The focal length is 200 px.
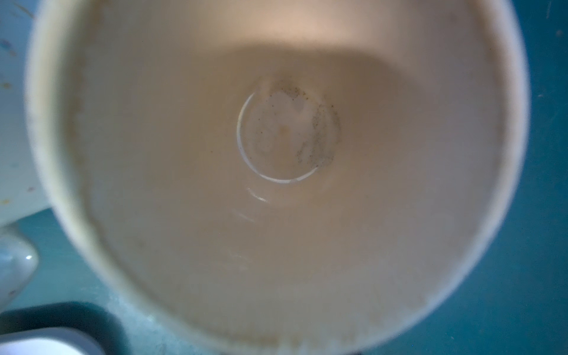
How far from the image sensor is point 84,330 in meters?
0.144

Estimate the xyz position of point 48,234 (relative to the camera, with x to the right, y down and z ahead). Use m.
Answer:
(-0.160, 0.045, 0.135)

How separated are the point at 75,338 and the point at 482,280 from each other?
0.964ft

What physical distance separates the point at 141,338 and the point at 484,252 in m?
0.262

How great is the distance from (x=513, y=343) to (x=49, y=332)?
13.53 inches

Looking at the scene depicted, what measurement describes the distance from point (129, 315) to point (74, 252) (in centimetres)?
5.6

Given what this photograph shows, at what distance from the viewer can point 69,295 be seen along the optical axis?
14.1 centimetres

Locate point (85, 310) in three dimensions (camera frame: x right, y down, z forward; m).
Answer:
(-0.142, 0.099, 0.143)

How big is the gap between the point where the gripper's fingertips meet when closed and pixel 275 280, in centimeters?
4.7

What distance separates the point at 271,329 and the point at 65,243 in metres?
0.165

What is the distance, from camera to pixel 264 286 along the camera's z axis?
0.240 ft

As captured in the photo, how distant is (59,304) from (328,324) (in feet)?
0.671

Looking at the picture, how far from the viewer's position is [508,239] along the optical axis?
0.149 metres

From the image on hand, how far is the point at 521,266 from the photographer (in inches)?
6.00

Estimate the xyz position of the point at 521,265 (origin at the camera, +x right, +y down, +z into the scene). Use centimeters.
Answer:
(18.1, 7.4, 15.2)

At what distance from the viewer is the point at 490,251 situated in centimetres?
15.0

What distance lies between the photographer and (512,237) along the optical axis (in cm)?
14.9

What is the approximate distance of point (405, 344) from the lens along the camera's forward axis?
0.157 meters

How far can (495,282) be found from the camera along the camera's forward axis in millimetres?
153

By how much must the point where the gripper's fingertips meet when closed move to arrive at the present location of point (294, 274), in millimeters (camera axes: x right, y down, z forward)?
(4, -22, -40)
